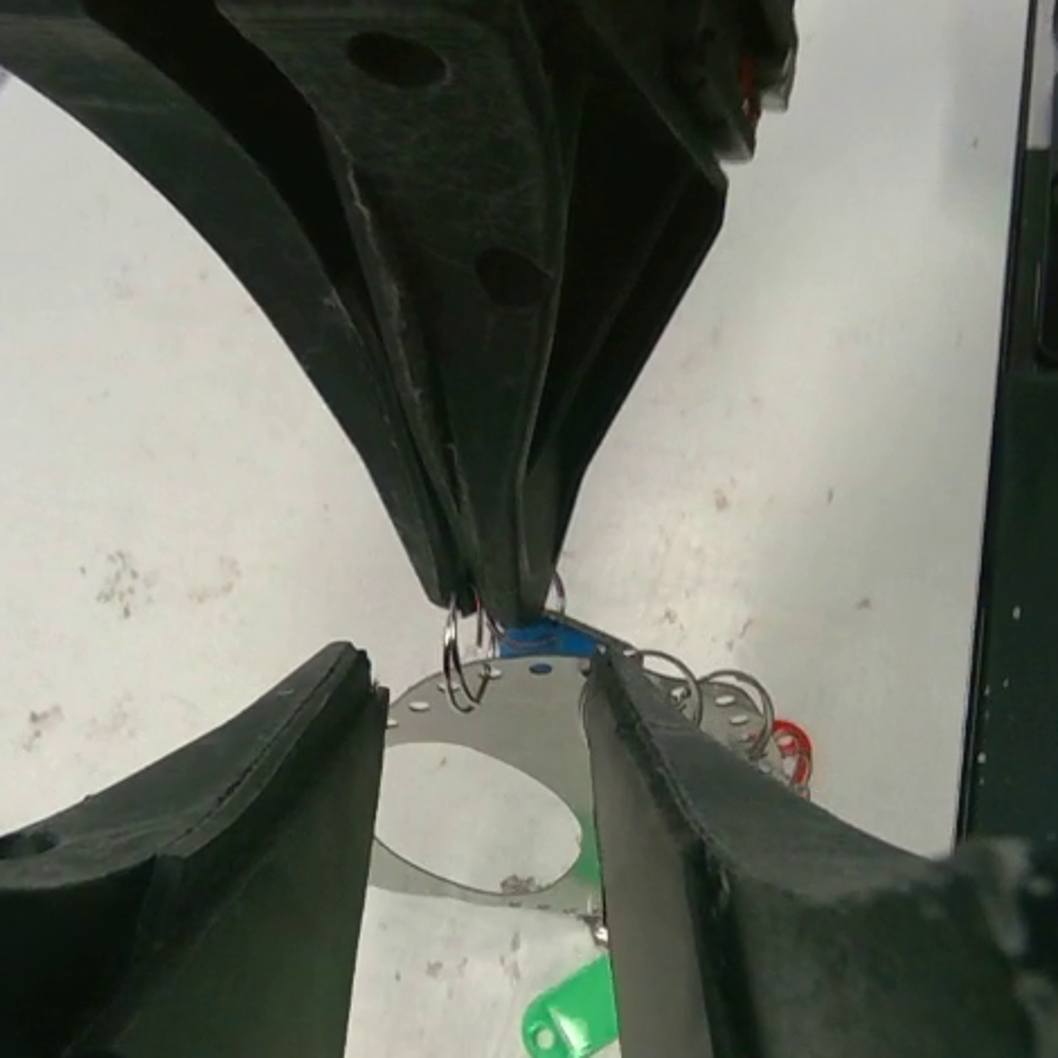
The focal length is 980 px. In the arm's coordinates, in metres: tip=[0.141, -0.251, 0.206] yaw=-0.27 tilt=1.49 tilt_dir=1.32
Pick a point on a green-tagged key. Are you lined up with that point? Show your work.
Green-tagged key: pixel (572, 1025)
Spot straight below the gripper: (528, 771)
Gap right in the picture ≈ -0.014 m, ignoring height (the point only appears right of the landing spot because of the viewpoint)
Gap up in the picture ≈ -0.022 m
Picture right, in the arm's axes = (cos(yaw), sin(yaw)) = (cos(-0.27), sin(-0.27)) = (0.964, -0.267)
Picture up, in the arm's axes = (-sin(yaw), cos(yaw)) = (0.267, 0.964)
Move = gap right × picture right + gap up × picture up = -0.014 × (0.964, -0.267) + (-0.022) × (0.267, 0.964) = (-0.019, -0.017) m
Target = tip + move = (0.141, -0.251) + (-0.019, -0.017) = (0.122, -0.268) m
Distance to move = √((-0.019)² + (-0.017)²) = 0.025 m
Lined up (within 0.02 m)? 0.025 ≥ 0.02, so no
